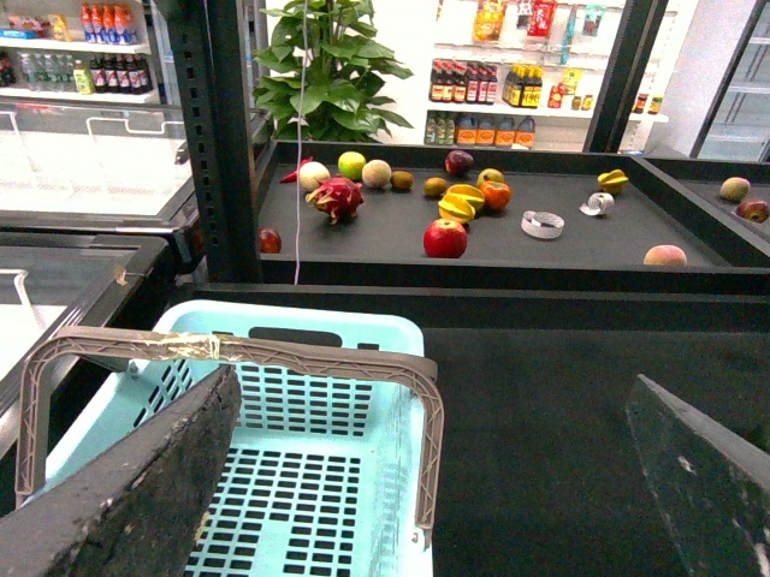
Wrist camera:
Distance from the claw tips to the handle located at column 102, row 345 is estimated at 29.7 cm.
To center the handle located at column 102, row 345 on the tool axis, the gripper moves 20.0 cm to the left and 12.3 cm down.
